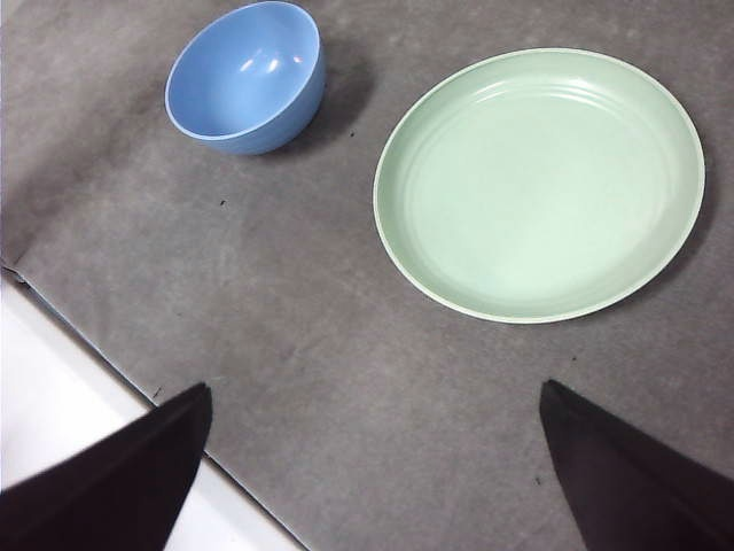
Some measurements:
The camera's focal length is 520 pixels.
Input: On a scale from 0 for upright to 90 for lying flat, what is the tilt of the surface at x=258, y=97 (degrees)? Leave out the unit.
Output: 77
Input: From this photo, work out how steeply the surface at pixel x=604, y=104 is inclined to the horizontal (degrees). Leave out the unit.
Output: 30
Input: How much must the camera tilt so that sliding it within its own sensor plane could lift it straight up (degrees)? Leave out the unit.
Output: 61
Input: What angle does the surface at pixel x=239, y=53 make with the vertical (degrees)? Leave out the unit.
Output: 33
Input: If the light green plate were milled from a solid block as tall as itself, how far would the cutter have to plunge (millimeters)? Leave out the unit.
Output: 20
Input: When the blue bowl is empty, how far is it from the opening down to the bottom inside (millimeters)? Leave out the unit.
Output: 50
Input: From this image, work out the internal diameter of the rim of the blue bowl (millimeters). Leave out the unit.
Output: 128
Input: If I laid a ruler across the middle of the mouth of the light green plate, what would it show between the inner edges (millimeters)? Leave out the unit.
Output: 188
